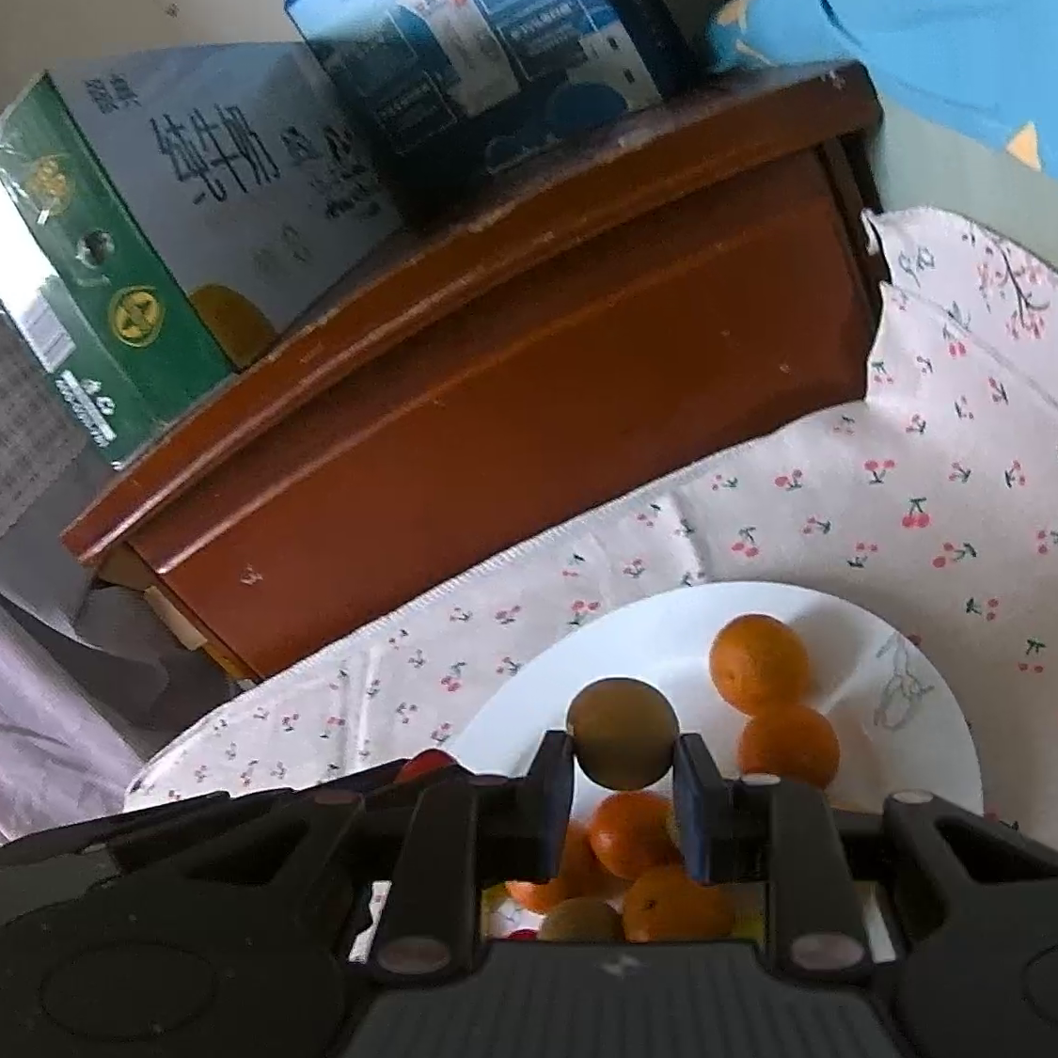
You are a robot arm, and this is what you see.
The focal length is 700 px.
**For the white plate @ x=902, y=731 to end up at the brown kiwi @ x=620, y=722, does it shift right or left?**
Left.

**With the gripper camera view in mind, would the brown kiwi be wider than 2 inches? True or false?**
False.

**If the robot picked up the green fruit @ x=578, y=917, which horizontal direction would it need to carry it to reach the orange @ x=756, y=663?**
Right.

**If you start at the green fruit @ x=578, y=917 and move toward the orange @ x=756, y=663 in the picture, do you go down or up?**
Up.

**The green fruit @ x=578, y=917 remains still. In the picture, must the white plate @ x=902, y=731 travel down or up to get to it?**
Down.

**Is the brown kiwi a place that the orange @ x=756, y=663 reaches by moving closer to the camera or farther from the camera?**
Closer.

